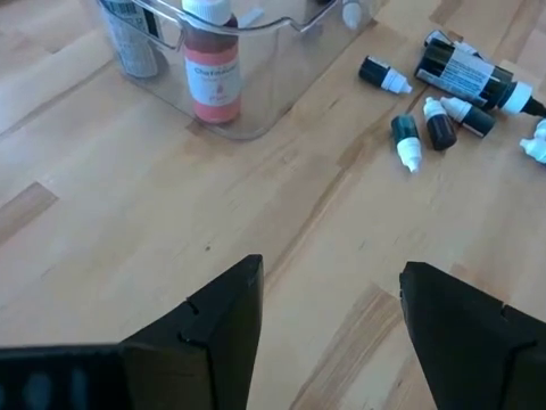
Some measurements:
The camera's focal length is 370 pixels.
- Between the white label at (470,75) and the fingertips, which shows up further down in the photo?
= the fingertips
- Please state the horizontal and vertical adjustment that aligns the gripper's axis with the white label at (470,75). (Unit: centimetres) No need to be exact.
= right: 13, then up: 6
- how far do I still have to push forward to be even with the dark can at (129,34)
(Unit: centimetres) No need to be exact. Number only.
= 17
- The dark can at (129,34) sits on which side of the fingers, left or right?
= left
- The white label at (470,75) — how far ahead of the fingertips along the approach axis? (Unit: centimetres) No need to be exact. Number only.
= 23
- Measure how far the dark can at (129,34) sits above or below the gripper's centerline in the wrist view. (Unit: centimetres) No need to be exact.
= up: 8
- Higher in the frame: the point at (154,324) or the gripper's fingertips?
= the gripper's fingertips
